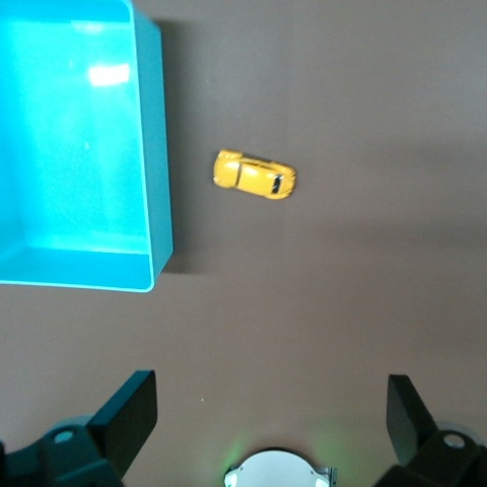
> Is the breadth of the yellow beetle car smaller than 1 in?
No.
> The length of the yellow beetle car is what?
~4.2 in.
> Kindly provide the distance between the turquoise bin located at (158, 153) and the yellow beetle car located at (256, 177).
~4.9 in.
